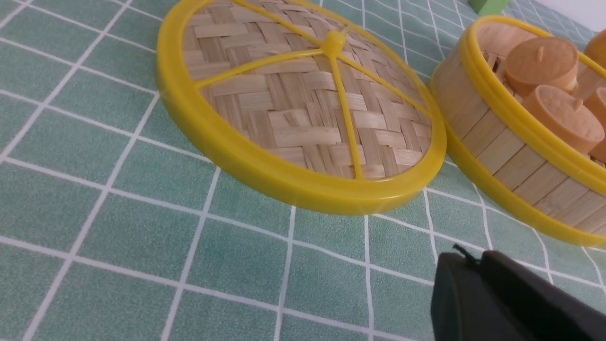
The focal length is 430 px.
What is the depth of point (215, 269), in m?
0.20
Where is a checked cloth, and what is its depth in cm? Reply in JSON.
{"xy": [118, 228], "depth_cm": 19.5}
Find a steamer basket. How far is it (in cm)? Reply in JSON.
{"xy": [501, 151], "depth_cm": 31.1}
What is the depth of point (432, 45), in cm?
46.5
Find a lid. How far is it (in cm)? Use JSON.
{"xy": [303, 108], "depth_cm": 26.1}
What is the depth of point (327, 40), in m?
0.29
